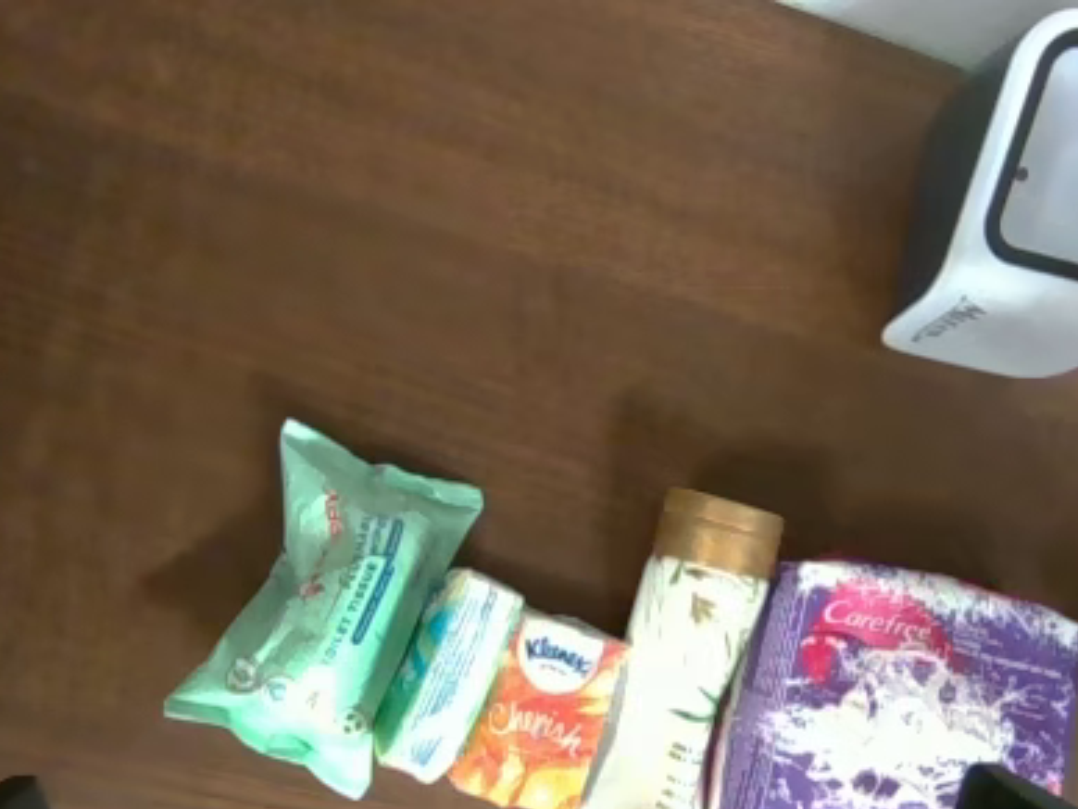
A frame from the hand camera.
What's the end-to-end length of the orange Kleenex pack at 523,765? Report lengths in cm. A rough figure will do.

In the real world, the longest dimension of the orange Kleenex pack at 523,765 is about 7 centimeters.

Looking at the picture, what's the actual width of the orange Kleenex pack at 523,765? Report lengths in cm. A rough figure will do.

The real-world width of the orange Kleenex pack at 523,765 is close to 5 centimeters.

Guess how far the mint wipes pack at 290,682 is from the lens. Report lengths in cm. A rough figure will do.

In camera coordinates, the mint wipes pack at 290,682 has a depth of 32 centimeters.

